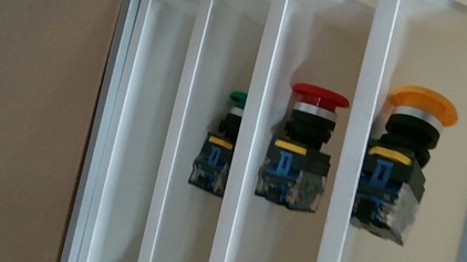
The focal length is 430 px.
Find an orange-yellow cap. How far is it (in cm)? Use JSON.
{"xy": [423, 98], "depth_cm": 22.2}
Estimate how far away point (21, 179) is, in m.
0.30
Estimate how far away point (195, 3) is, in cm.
32.2
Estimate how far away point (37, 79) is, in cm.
29.7
